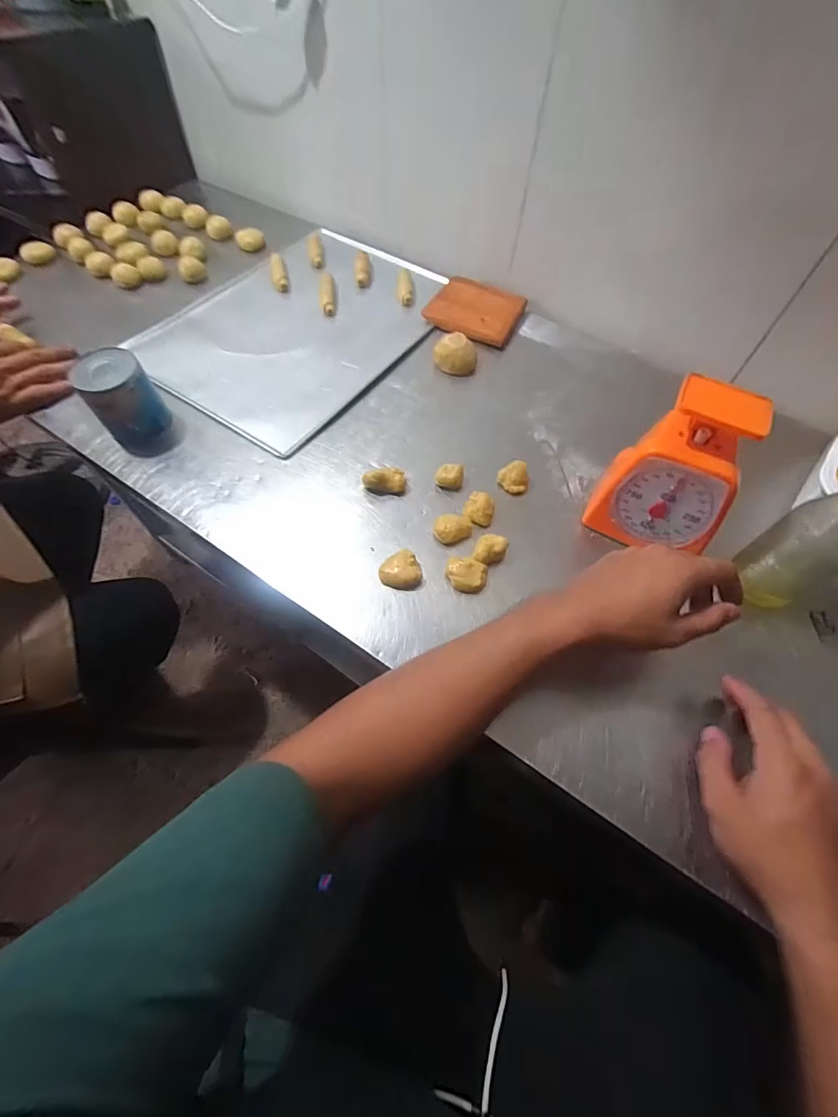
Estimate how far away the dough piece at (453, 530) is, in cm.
48.6
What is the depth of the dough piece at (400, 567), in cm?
45.6
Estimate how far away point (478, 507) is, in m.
0.489
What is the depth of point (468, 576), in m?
0.443
